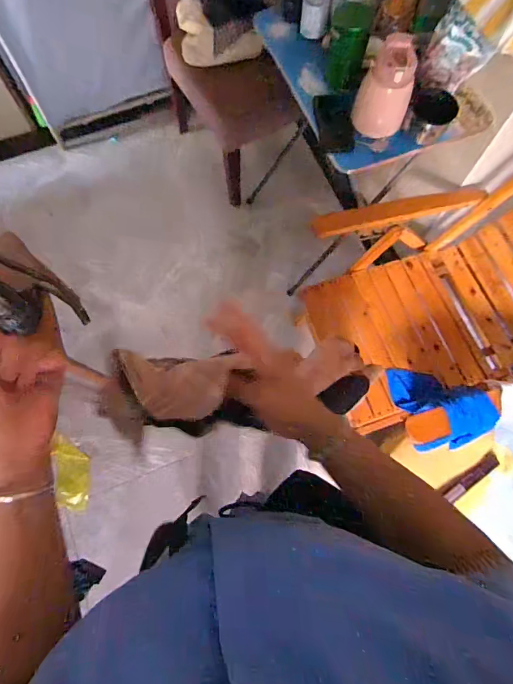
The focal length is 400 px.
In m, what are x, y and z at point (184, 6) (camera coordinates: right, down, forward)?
(-0.260, -1.213, 1.390)

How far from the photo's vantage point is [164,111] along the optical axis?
6.165 ft

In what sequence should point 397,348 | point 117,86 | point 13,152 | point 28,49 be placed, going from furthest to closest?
1. point 13,152
2. point 117,86
3. point 28,49
4. point 397,348

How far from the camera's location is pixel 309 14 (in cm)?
105.3

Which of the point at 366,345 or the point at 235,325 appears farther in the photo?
the point at 235,325

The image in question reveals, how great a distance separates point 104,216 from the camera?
205.8cm

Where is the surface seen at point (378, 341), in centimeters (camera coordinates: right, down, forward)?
(36.7, -0.4, 123.4)

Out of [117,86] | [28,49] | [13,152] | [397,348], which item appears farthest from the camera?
[13,152]

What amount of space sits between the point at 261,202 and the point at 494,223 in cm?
86.9

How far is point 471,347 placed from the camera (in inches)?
48.61

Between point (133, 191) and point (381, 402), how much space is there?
5.579ft

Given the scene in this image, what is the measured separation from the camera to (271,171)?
1636 millimetres

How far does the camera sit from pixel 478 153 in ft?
3.665

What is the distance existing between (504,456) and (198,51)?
65.87 inches

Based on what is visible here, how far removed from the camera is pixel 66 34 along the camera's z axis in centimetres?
139.9

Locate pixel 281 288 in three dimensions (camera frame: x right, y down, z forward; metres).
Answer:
(0.105, -0.230, 1.687)

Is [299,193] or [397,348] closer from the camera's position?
[397,348]

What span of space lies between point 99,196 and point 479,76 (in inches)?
67.59

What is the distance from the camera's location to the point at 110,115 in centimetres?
181.0

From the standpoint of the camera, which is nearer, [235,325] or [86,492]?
[86,492]

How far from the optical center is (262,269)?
1.715 metres

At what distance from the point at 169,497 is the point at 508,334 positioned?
1.242 m

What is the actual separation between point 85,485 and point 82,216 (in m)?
1.318
